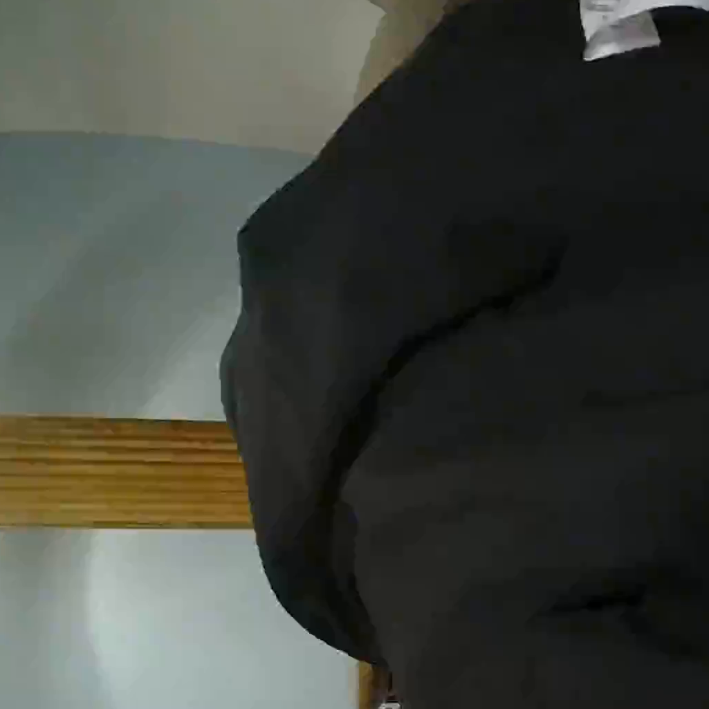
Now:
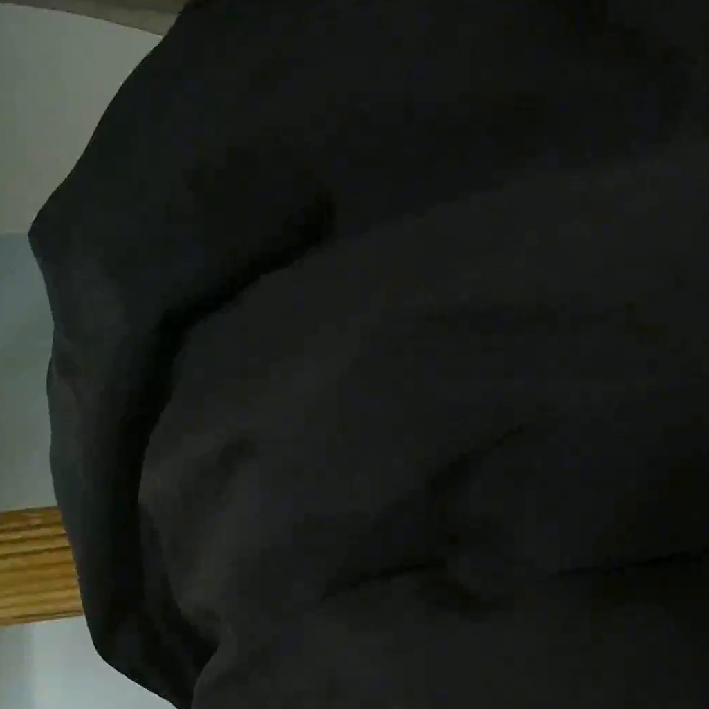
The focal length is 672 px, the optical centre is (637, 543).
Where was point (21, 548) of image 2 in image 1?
[112, 457]
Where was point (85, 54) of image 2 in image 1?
out of view
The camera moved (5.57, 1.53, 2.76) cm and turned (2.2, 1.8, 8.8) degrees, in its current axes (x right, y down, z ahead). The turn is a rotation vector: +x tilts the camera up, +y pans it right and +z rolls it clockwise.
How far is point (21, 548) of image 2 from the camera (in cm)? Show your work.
In image 1: (112, 457)
Lens distortion: too large to triangulate
Depth by eye ≈ 58.3 cm
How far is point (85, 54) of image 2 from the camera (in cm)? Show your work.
In image 1: out of view, so can't triangulate
Depth by eye ≈ 81.4 cm
